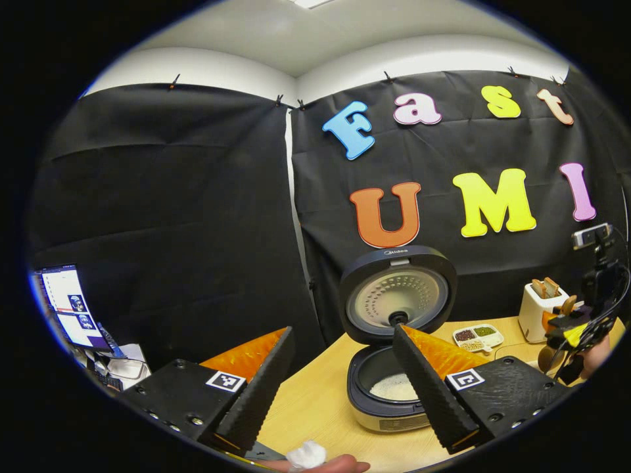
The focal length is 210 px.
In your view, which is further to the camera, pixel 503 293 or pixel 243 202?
pixel 243 202

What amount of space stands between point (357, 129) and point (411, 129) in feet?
0.888

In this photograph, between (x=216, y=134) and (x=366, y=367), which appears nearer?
(x=366, y=367)

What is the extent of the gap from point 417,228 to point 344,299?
57.6 cm

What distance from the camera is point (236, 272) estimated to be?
82.1cm

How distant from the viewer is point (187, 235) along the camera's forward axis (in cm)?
70.4

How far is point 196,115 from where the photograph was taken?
70.9 cm

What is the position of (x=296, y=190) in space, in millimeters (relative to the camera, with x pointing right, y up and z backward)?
(-105, 275, -1097)

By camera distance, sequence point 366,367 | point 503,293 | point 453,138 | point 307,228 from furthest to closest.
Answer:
1. point 307,228
2. point 453,138
3. point 503,293
4. point 366,367

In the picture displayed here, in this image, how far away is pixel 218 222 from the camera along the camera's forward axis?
0.798 m

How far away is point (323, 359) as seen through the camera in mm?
524

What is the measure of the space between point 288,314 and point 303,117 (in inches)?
48.62

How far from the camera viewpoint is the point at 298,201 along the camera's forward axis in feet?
3.587

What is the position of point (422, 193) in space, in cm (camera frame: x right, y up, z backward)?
(43.0, 20.1, -75.5)

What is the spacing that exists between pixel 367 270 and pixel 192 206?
732 mm

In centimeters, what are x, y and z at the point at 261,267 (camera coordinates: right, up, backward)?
(-24.0, -15.5, -90.4)

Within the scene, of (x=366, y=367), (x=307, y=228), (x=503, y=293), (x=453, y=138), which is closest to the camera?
(x=366, y=367)

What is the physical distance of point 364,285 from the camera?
0.330 m

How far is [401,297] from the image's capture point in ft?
1.146

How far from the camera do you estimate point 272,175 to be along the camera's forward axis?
3.282 ft

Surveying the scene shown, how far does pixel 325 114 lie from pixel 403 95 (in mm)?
449

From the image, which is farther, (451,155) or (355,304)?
(451,155)

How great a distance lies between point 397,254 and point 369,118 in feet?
2.993
